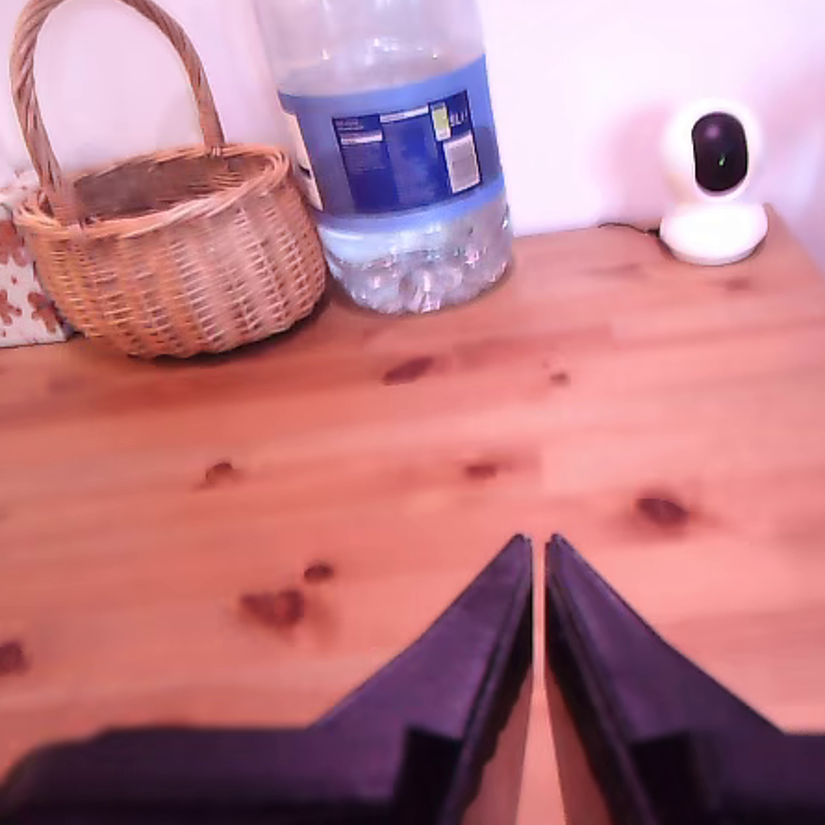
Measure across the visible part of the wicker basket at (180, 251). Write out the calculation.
Real span ~ 17.4 cm
Opposite edges: (18, 214), (221, 134)
Span in pixels = sqrt((221 - 18)**2 + (214 - 134)**2) = 218 px
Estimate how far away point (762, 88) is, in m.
0.719
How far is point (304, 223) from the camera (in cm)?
66.4
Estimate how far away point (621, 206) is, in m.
0.777
